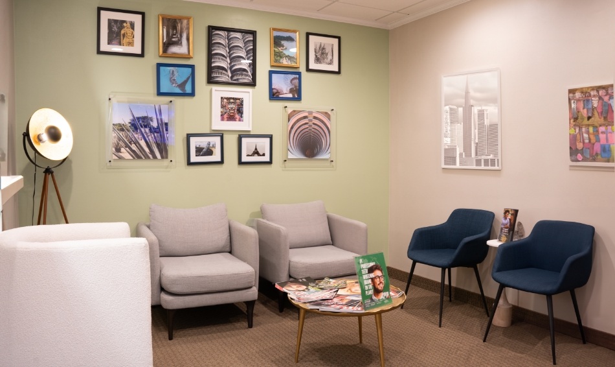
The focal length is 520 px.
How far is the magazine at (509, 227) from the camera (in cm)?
433.6
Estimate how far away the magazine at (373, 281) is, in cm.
321.5
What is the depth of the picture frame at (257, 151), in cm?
520.3
